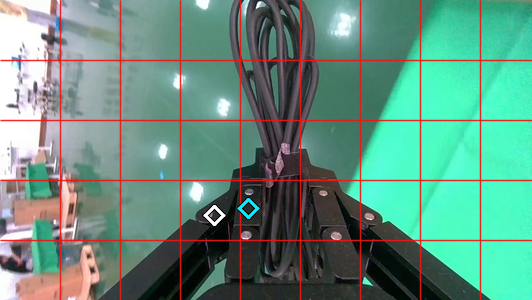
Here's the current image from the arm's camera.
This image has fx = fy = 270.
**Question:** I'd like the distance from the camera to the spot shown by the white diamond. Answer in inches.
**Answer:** 4 inches

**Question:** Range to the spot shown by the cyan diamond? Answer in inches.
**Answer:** 4 inches

